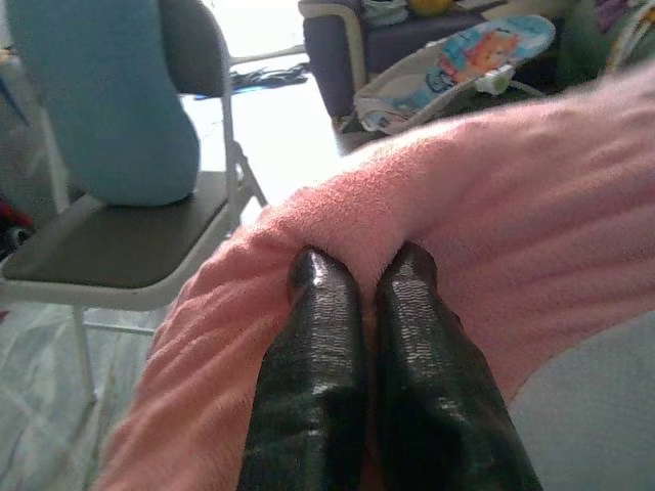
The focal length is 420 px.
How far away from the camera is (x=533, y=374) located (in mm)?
90

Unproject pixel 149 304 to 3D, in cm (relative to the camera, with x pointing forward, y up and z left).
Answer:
(64.2, -9.1, 28.2)

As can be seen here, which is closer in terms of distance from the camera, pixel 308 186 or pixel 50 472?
pixel 308 186

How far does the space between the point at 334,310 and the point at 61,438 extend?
1112 mm

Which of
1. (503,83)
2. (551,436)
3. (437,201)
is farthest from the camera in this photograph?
(503,83)

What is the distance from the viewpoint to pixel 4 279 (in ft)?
2.375

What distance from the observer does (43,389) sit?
1011 mm

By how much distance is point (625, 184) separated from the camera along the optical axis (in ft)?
0.351

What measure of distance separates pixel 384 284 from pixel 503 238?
44mm

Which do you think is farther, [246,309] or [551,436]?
[246,309]

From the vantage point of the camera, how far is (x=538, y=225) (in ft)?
0.349

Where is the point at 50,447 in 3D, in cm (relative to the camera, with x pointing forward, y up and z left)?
(90.3, -43.9, 61.2)

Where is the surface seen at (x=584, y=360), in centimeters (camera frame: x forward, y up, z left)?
(9.0, -2.5, -5.4)

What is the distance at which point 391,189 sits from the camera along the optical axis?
0.315ft

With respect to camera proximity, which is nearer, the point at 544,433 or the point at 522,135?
the point at 544,433

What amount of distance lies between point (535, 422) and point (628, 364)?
0.024 meters

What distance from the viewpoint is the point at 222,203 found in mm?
794

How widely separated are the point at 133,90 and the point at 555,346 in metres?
0.773

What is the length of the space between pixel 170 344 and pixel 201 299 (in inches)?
0.60

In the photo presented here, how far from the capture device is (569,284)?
0.325 feet

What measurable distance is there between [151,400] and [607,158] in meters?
0.137

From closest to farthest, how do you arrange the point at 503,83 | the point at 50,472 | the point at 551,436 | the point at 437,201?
the point at 551,436 → the point at 437,201 → the point at 50,472 → the point at 503,83

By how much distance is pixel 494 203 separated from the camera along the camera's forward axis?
0.109m
